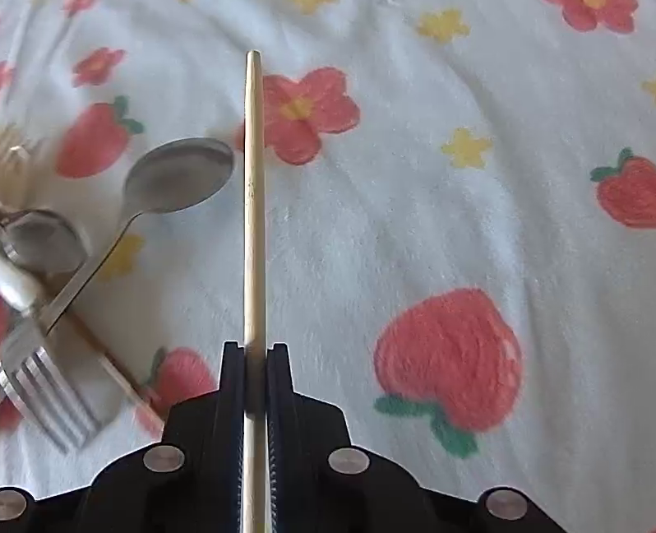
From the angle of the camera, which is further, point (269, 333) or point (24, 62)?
point (24, 62)

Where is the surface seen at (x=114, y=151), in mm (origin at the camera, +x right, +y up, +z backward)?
(-104, 56, -229)

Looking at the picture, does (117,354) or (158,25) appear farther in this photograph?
(158,25)

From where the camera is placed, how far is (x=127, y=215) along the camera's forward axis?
20.3cm

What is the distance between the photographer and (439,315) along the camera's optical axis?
0.170m

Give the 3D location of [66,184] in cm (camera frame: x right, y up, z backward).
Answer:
(-12.9, 4.0, -22.6)

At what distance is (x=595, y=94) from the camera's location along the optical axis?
0.193 m

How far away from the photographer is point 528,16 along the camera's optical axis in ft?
0.710

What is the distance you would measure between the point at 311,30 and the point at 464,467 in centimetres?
20.8

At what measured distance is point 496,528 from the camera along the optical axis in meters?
0.067

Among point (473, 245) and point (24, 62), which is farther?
point (24, 62)

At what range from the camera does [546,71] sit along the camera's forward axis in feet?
0.662

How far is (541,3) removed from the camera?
0.719 feet

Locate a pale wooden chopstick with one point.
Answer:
[252,207]

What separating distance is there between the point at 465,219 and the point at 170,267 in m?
0.116

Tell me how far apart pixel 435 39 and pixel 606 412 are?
0.176 m

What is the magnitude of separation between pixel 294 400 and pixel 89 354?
0.405 ft

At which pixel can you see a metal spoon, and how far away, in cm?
(174, 178), 20.1 cm

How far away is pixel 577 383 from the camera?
15.1 centimetres
